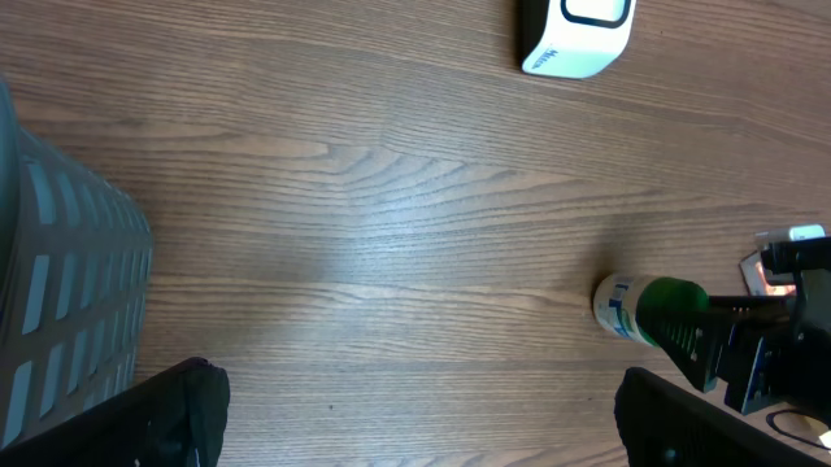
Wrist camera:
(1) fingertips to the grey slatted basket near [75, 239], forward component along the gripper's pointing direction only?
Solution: 8.5 centimetres
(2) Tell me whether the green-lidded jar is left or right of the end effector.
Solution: right
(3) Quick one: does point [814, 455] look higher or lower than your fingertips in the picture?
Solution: lower
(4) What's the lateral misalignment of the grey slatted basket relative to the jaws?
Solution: left: 14.2 centimetres
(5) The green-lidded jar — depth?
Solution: 40.3 centimetres
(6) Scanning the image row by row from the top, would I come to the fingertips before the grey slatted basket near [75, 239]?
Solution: no
